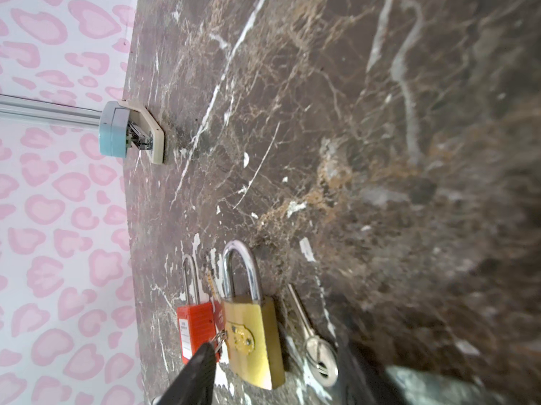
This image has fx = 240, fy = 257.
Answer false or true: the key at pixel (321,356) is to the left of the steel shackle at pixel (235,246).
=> False
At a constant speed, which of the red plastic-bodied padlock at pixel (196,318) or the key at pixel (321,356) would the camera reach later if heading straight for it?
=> The red plastic-bodied padlock
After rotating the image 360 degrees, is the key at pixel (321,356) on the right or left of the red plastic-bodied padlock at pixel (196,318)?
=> Right
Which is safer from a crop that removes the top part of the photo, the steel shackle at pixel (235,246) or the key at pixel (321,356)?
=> The key
